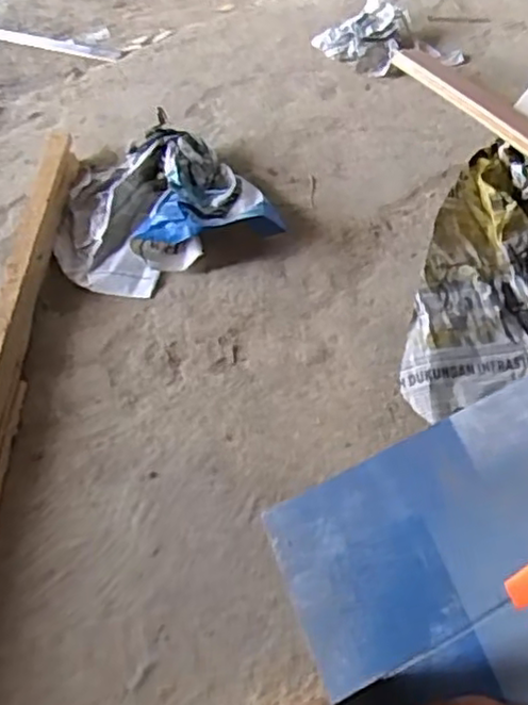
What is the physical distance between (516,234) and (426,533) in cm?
32.4

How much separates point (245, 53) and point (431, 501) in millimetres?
695

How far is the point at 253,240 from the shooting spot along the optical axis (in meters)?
0.780

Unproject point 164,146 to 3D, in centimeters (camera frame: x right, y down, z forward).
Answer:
(-11.3, -24.3, 83.0)

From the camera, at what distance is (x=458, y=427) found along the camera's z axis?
0.555 meters

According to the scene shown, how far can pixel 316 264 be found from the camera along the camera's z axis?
770 mm

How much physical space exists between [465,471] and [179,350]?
33.7cm

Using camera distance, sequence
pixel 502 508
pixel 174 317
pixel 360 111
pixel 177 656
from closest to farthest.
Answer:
pixel 502 508
pixel 177 656
pixel 174 317
pixel 360 111

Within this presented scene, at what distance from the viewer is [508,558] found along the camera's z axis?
51.2 cm

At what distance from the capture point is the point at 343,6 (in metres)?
0.974

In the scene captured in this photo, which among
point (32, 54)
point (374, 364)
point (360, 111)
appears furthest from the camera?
point (32, 54)

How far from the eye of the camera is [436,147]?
2.679ft

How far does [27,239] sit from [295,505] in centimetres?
44.8

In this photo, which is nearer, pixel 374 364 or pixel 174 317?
pixel 374 364

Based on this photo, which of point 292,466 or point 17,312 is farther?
point 17,312

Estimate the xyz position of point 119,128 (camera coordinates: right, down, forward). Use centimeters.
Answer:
(-18.3, -29.4, 92.8)

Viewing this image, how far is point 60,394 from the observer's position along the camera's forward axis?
768 millimetres

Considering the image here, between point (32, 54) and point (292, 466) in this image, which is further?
point (32, 54)

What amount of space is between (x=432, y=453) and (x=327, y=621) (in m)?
0.139

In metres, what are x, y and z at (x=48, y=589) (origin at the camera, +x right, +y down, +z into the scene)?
(-0.173, 0.192, 0.677)

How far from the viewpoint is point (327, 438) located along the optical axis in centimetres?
67.9

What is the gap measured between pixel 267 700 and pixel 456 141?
61.0 centimetres

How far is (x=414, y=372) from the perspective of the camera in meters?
0.681
